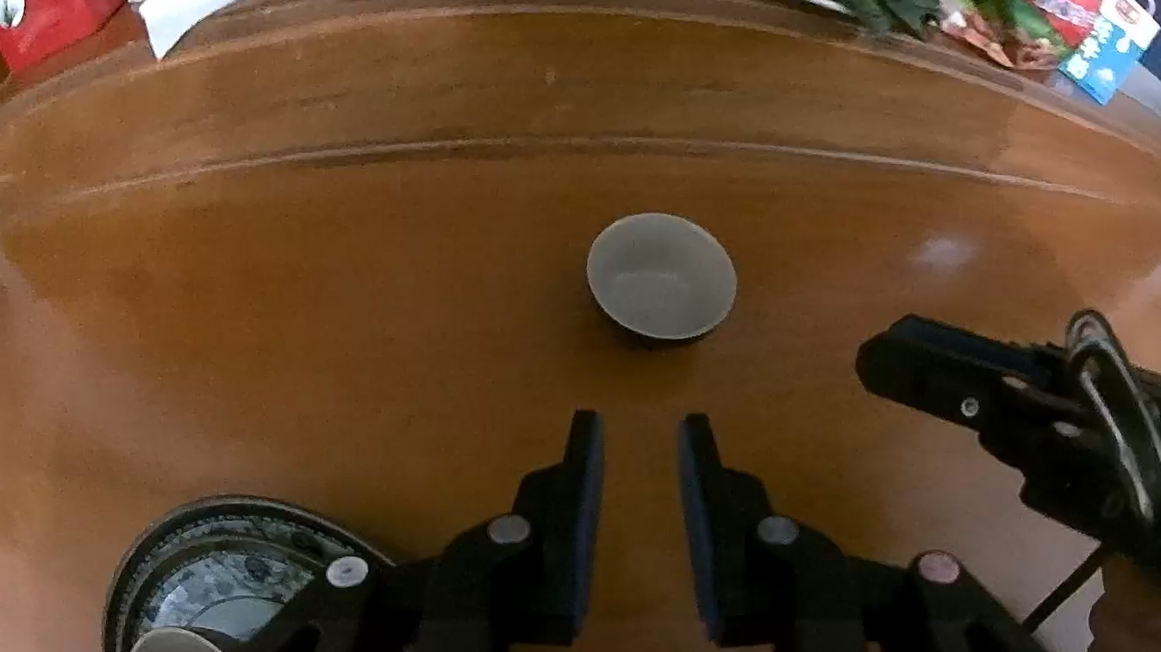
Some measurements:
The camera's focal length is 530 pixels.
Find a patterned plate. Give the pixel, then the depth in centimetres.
(227, 566), 12.6 cm

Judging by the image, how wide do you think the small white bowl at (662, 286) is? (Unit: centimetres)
Around 6.1 cm across.

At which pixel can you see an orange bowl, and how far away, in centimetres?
I don't see an orange bowl.

